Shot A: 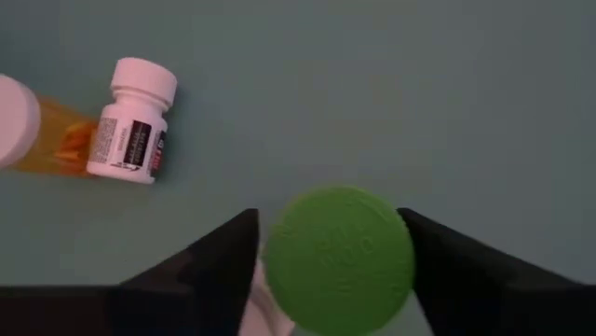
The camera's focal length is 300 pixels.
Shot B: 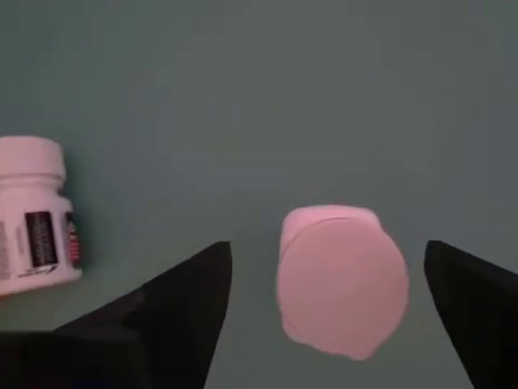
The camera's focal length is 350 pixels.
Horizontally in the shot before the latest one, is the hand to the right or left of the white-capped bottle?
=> right
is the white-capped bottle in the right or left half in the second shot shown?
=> left
